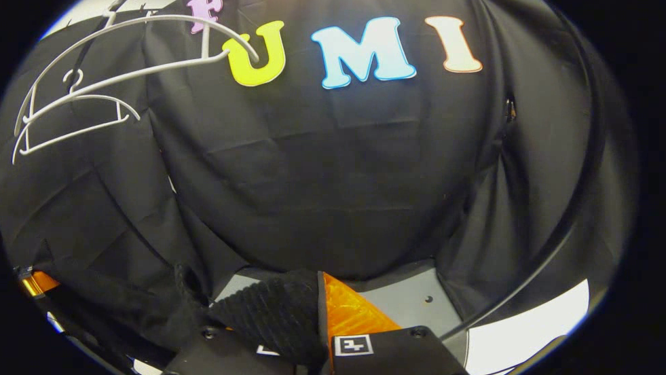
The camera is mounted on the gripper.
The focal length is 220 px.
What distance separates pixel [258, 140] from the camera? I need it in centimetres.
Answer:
About 83.4 centimetres
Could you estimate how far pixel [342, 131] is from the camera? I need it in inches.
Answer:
About 30.6 inches
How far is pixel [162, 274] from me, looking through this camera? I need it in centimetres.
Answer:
About 80.3 centimetres
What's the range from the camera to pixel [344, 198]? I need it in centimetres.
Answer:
About 88.6 centimetres
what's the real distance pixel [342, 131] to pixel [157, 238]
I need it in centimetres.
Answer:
About 111.5 centimetres
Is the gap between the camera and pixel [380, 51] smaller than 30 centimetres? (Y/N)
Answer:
N
